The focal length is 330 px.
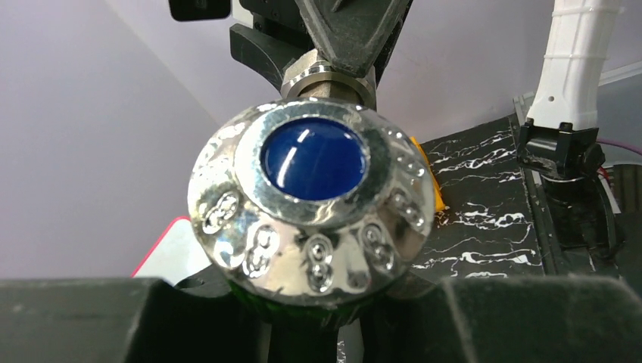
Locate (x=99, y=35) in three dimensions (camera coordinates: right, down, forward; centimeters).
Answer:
(-50.7, -35.2, 76.0)

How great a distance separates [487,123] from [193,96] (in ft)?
2.525

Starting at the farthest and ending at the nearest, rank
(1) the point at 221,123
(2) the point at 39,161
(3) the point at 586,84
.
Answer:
(1) the point at 221,123 > (2) the point at 39,161 > (3) the point at 586,84

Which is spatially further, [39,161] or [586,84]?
[39,161]

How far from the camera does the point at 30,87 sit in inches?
24.95

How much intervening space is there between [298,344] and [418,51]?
719mm

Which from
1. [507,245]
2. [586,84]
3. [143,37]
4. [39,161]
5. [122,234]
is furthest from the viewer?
[143,37]

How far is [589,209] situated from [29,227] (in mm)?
913

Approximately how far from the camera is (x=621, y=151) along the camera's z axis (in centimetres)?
50.4

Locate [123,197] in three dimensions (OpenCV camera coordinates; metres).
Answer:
(-0.431, 0.028, 0.729)

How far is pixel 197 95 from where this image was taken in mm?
928

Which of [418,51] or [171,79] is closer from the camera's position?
[418,51]

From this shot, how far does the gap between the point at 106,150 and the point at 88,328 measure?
82.3 centimetres

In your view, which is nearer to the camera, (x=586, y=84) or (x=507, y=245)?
(x=586, y=84)

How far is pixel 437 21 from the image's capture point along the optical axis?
629mm

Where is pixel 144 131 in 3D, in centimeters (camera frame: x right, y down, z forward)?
(-42.0, -12.9, 79.9)

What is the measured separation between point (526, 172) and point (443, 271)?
235 mm

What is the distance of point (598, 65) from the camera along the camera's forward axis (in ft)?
1.270

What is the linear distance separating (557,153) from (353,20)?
0.415 meters

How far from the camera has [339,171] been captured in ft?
0.146

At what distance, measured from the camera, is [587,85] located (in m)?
0.390

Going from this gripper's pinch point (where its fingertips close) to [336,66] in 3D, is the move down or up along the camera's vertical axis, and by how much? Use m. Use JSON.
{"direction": "up", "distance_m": 0.060}

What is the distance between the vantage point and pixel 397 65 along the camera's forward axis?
2.336ft

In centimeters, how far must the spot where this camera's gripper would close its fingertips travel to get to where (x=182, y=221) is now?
60.7

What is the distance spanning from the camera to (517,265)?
475 millimetres

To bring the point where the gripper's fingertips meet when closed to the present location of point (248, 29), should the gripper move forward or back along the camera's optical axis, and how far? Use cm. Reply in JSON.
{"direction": "forward", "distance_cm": 5.7}

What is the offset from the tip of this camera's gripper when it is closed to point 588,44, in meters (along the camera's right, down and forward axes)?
(0.317, -0.179, 0.222)
